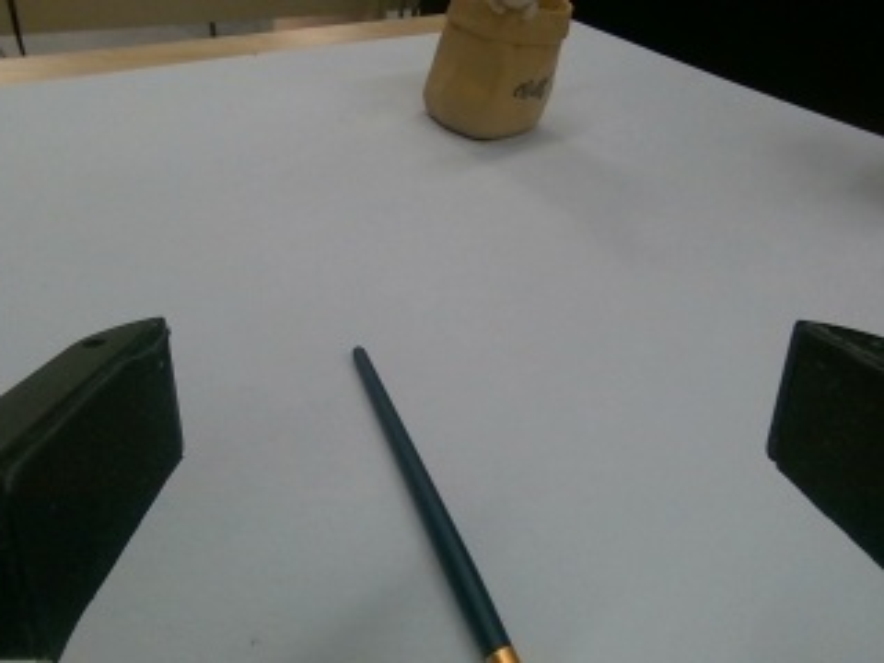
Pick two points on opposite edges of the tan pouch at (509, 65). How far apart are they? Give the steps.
True size: about 7.5 cm
Edge pixels: (437, 45), (553, 78)
Apparent size = sqrt((553 - 437)^2 + (78 - 45)^2) = 121 px
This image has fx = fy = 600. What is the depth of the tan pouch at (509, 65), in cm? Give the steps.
Depth = focal length * true size / apparent size = 600 * 7.5 / 121 = 37.2 cm
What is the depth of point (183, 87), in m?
0.375
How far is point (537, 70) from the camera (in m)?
0.361
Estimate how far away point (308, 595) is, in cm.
15.1
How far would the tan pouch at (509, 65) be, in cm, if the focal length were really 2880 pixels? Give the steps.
Depth = focal length * true size / apparent size = 2880 * 7.5 / 121 = 178.5 cm
